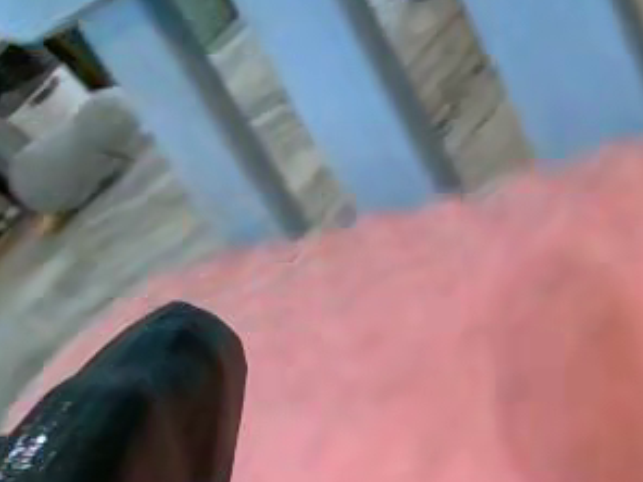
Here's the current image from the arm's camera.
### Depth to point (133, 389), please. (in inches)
3.1 in

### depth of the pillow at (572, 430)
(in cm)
16.4 cm

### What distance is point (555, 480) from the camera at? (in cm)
15.8 cm

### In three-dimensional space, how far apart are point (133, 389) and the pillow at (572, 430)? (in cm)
11.0 cm

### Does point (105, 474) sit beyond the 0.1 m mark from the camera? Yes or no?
no

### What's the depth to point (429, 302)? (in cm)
24.0 cm

